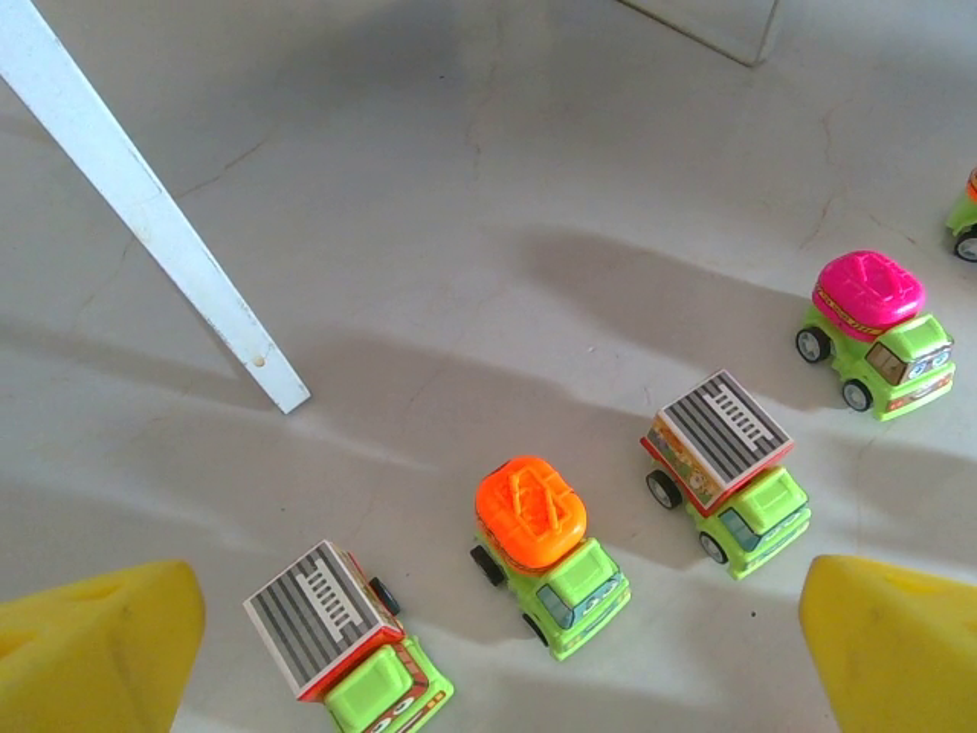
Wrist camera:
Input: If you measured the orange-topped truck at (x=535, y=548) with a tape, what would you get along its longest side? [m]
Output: 0.053 metres
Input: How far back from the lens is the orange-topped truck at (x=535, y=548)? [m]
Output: 0.155 metres
